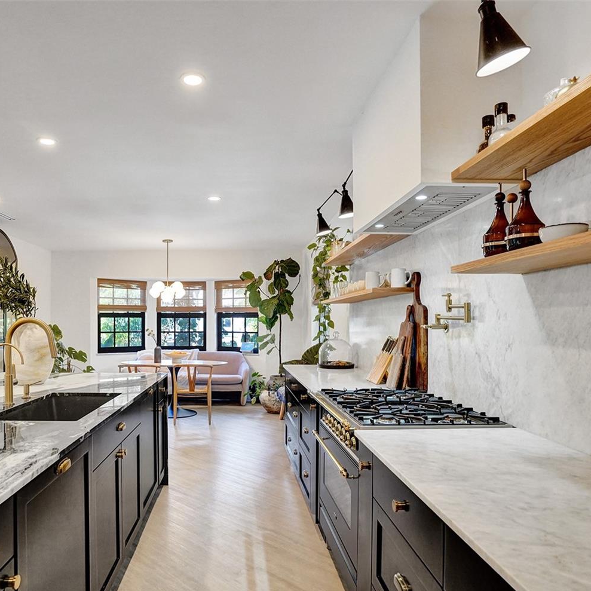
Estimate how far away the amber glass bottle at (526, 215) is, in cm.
129.7
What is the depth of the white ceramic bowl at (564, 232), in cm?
110.6
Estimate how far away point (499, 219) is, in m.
1.461
